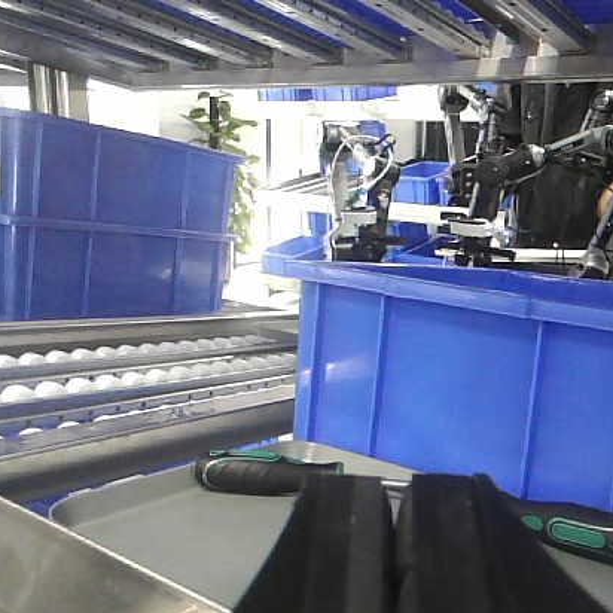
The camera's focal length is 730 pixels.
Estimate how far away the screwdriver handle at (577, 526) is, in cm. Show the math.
Real size ≈ 3.0 cm
Opposite edges: (570, 551), (584, 507)
Apparent size = √((584 − 570)² + (551 − 507)²) = 46 px
Distance from the camera = focal length × real size ÷ apparent size = 730 × 3.0 ÷ 46 = 47.6 cm
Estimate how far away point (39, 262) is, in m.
1.209
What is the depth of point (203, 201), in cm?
141.9
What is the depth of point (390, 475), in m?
0.572
